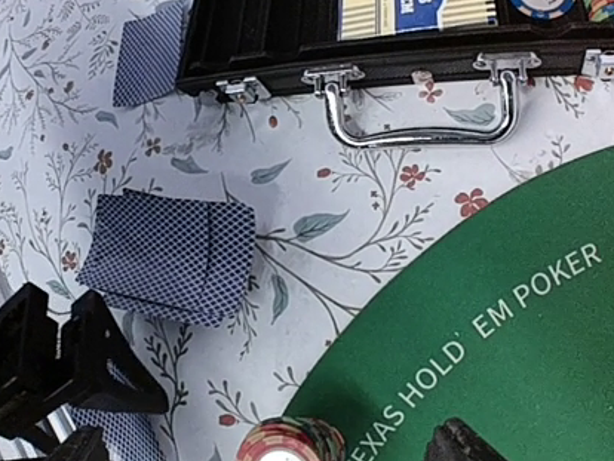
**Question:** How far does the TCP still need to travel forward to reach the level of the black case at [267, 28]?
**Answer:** The forward offset of the black case at [267, 28] from the gripper's fingertips along the approach axis is 0.26 m.

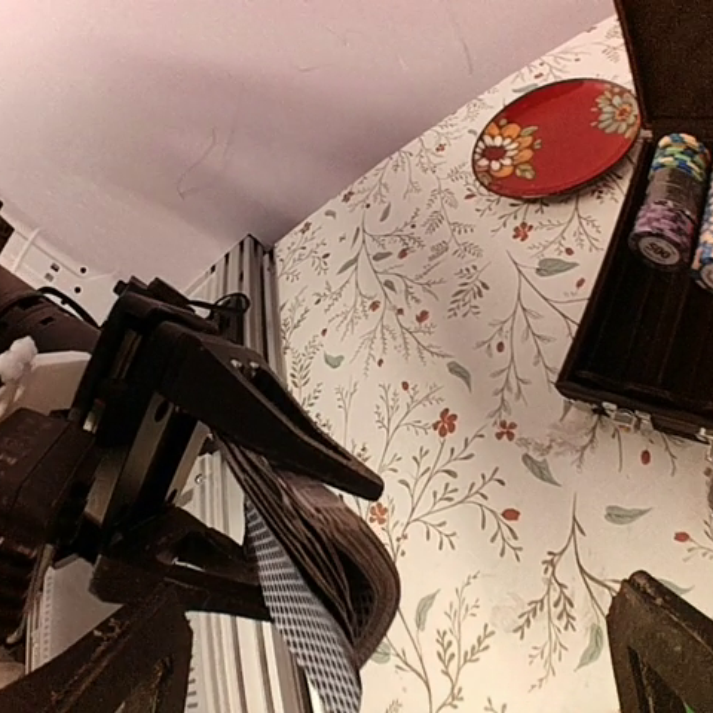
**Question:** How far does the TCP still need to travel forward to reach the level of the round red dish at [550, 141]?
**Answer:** The forward offset of the round red dish at [550, 141] from the gripper's fingertips along the approach axis is 0.38 m.

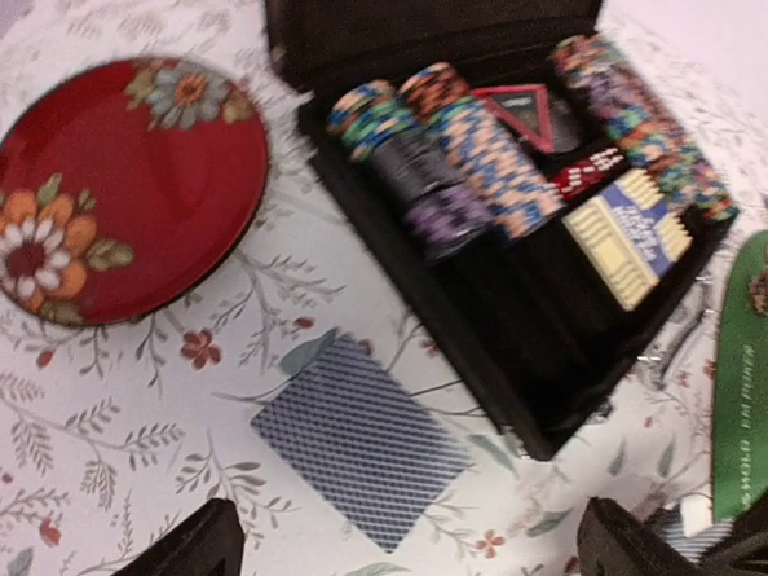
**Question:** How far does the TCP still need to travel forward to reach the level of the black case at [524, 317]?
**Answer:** The forward offset of the black case at [524, 317] from the gripper's fingertips along the approach axis is 0.13 m.

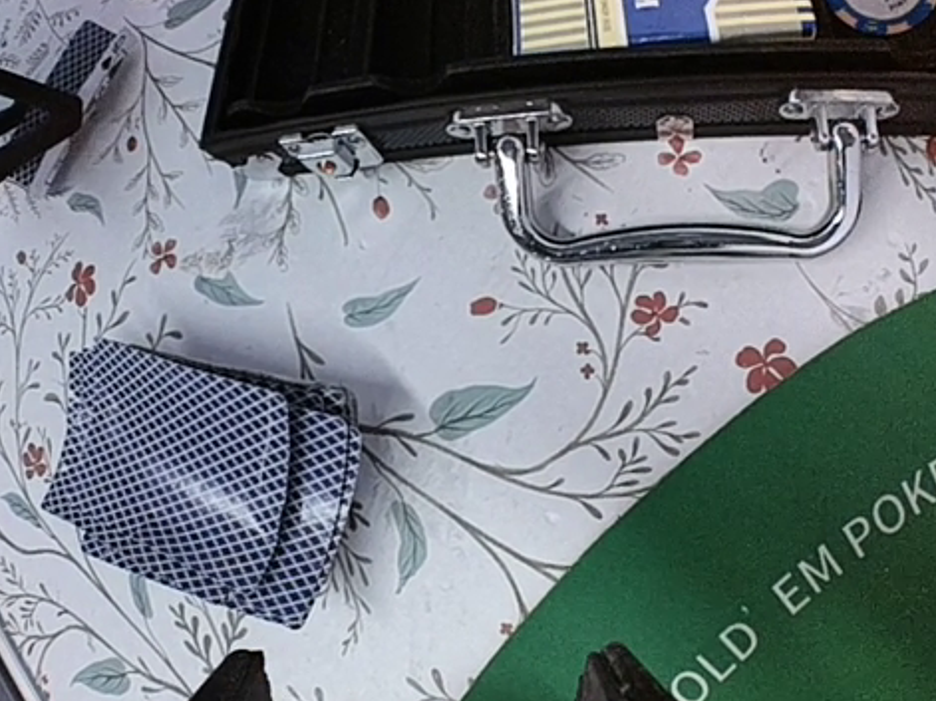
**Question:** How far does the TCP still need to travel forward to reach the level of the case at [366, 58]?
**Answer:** The forward offset of the case at [366, 58] from the gripper's fingertips along the approach axis is 0.16 m.

